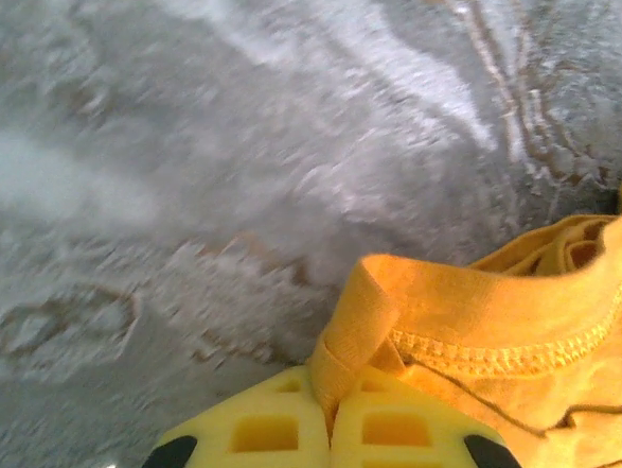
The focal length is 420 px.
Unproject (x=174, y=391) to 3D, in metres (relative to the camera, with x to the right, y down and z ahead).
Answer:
(-0.028, 0.032, 0.084)

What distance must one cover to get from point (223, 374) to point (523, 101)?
0.343 ft

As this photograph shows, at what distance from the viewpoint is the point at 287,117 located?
0.084m

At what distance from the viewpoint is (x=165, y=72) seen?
7.3 centimetres

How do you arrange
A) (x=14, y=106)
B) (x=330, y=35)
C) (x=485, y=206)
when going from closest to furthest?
(x=14, y=106) → (x=330, y=35) → (x=485, y=206)

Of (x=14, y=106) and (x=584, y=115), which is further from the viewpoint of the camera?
(x=584, y=115)

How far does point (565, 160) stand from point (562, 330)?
0.057 meters

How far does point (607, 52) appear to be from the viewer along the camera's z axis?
12.5cm

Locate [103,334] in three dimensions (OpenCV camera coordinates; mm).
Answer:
(-38, 18, 76)

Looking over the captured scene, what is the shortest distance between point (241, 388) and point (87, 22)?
74 mm

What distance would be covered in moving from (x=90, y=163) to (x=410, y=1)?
7.4 cm

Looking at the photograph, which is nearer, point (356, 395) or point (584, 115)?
point (356, 395)

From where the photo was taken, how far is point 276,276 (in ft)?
0.293

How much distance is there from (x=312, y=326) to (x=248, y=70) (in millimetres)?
56

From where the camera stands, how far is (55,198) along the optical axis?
0.069m

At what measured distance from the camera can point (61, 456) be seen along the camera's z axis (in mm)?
77

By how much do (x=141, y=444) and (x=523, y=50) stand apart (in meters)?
0.131

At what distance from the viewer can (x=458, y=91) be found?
0.334 feet

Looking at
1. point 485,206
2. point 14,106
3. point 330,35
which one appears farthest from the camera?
point 485,206

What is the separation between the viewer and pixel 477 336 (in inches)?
3.65

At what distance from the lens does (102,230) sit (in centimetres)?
7.3

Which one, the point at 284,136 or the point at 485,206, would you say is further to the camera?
the point at 485,206

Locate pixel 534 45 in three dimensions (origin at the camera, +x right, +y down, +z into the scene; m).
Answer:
(0.061, -0.051, 0.110)
